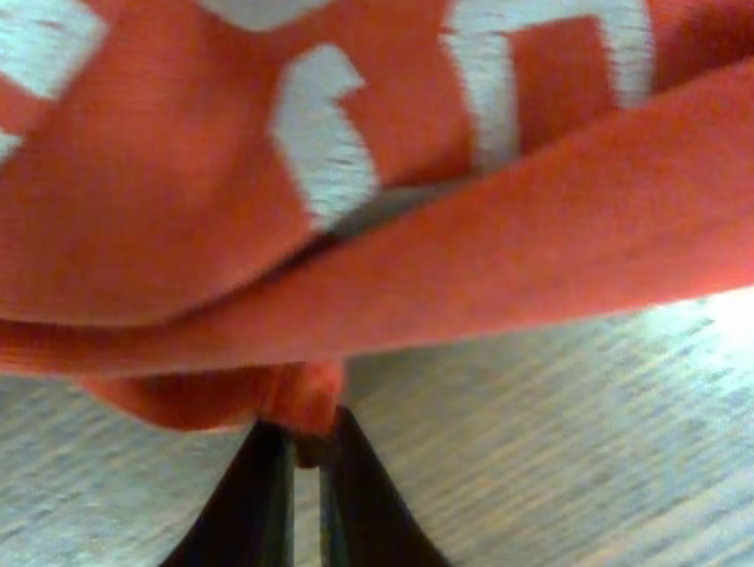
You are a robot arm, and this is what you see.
The alignment correction needed for the fabric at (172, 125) in the gripper's own frame is 0.01 metres left and 0.05 metres up.
